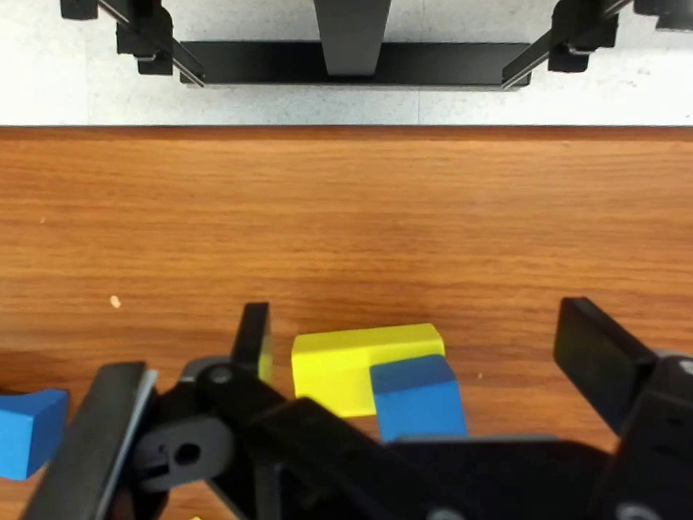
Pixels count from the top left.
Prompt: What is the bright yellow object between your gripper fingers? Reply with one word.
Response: Block

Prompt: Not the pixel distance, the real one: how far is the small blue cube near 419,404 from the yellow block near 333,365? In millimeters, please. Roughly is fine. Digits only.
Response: 43

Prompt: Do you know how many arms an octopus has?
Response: An octopus has eight arms.

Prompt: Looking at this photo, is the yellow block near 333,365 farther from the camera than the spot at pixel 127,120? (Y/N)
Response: N.

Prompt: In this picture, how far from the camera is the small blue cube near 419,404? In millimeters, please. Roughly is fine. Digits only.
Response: 181

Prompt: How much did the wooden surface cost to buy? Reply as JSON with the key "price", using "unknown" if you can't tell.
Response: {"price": "unknown"}

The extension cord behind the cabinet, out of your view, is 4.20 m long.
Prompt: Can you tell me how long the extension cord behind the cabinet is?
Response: The extension cord behind the cabinet is 4.20 m long.

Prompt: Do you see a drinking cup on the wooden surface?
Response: No, there is no drinking cup on the wooden surface.

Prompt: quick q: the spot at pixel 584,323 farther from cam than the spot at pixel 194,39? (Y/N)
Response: N.

